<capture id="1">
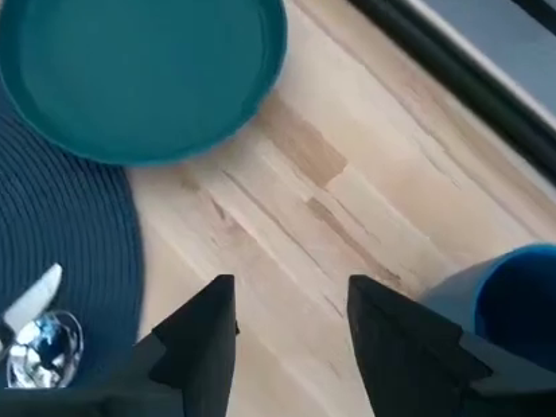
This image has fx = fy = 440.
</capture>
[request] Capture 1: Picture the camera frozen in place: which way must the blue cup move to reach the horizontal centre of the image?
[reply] Left
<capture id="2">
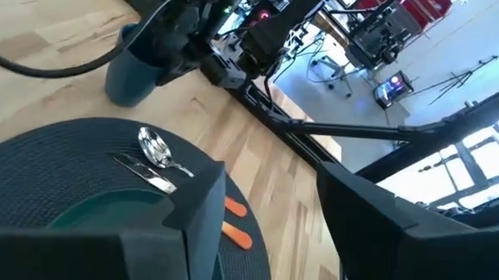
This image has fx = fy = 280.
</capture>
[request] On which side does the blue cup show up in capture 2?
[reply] Left
